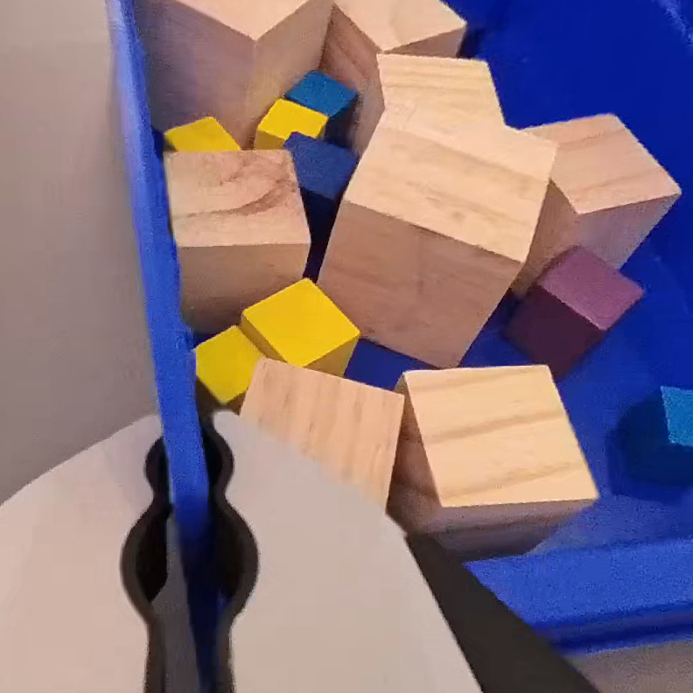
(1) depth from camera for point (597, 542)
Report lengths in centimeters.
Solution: 21.8
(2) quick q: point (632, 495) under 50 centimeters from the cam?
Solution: yes
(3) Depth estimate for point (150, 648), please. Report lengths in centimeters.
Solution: 7.0
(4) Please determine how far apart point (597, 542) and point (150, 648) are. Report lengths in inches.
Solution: 6.9
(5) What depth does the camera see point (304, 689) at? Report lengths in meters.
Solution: 0.069
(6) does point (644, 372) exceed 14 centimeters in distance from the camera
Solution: yes
